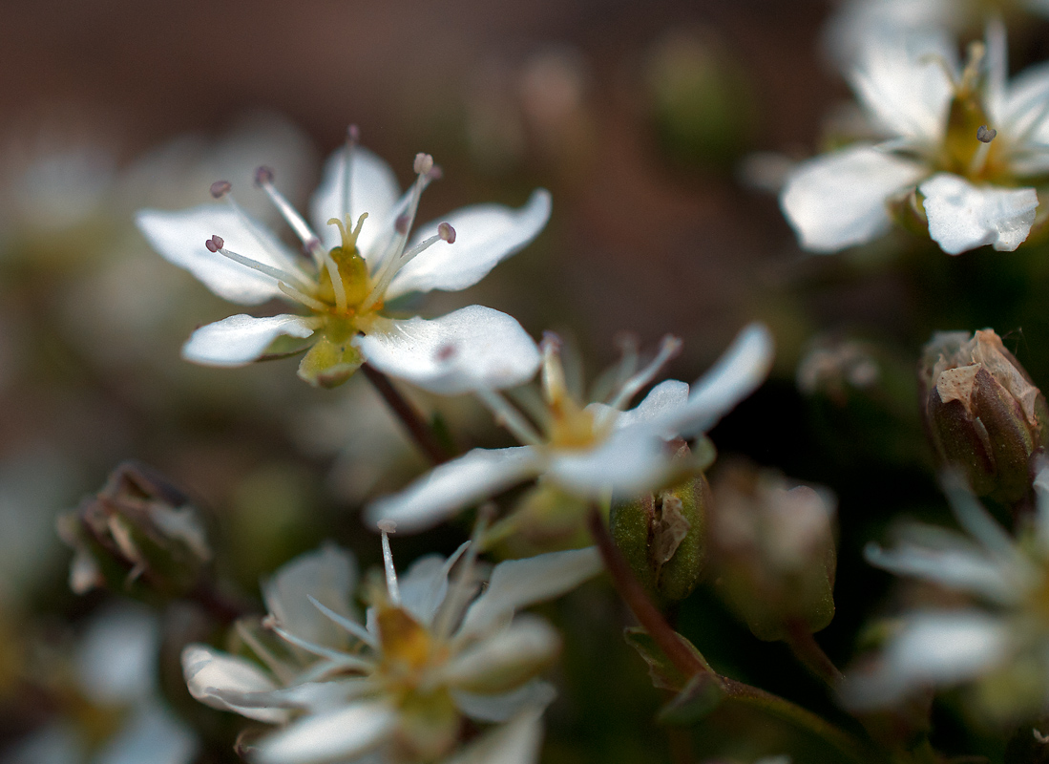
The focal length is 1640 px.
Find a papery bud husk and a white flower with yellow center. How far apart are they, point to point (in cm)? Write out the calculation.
Papery bud husk: at (772, 552), depth ~ 3.7 cm
White flower with yellow center: at (355, 279), depth ~ 4.5 cm
Difference across the image ~ 1.2 cm
Depth difference = 4.5 - 3.7 = 0.8 cm
Straight-line distance = sqrt(difference across the image**2 + depth difference**2) = sqrt(1.2**2 + 0.8**2) = 1.4 cm
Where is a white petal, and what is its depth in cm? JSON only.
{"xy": [453, 351], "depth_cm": 4.1}
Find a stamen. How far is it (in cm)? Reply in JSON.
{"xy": [464, 574], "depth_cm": 4.0}
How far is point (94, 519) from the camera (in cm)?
4.6
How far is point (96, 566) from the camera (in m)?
0.047
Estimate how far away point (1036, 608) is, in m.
0.037
